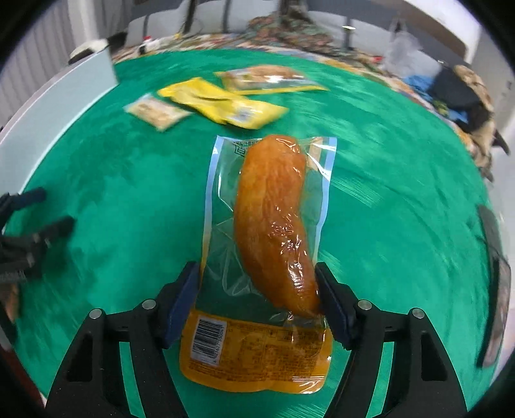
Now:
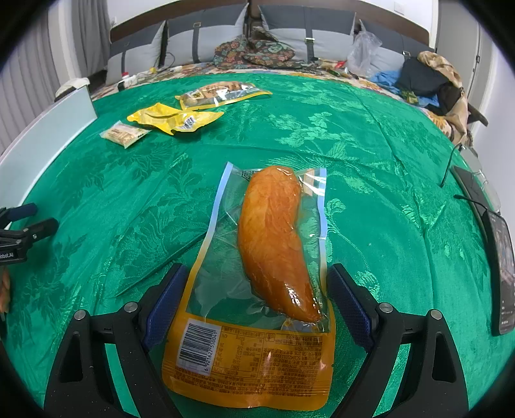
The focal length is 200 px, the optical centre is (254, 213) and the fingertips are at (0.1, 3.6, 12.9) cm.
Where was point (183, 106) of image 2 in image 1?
[228, 88]
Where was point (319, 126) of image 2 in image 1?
[373, 140]
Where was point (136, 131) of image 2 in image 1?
[172, 111]
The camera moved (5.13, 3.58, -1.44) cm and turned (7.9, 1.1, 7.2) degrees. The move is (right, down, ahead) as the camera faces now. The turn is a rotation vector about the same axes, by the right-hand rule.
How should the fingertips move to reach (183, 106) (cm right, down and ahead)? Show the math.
Same point in image 1: (228, 88)
Lens distortion: too large to triangulate
Estimated depth ≈ 25.5 cm
Right of the camera ≈ -10.7 cm
Down from the camera ≈ -16.1 cm
Offset = (right, down, depth) - fingertips = (-10.7, -16.1, 25.5) - (0.1, 3.6, 12.9) = (-10.8, -19.7, 12.6) cm
Is that point where the fingertips would close? no
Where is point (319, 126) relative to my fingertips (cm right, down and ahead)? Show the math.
Same point in image 1: (373, 140)
Lens distortion: too large to triangulate
Estimated depth ≈ 23.0 cm
Right of the camera ≈ 8.3 cm
Down from the camera ≈ -11.2 cm
Offset = (right, down, depth) - fingertips = (8.3, -11.2, 23.0) - (0.1, 3.6, 12.9) = (8.2, -14.8, 10.1) cm
Is that point where the fingertips would close? no
